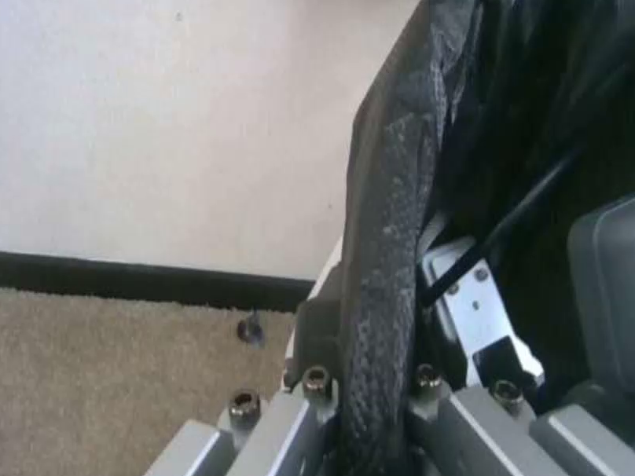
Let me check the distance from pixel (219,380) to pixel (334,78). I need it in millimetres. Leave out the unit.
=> 345
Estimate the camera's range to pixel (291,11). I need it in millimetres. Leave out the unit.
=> 393
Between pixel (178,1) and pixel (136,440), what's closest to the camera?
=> pixel (178,1)
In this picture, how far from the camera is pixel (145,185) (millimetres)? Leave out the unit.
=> 492
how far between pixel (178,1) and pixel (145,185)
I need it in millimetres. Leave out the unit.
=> 187
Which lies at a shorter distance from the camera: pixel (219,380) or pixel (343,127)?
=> pixel (343,127)
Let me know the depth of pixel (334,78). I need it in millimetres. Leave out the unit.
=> 434
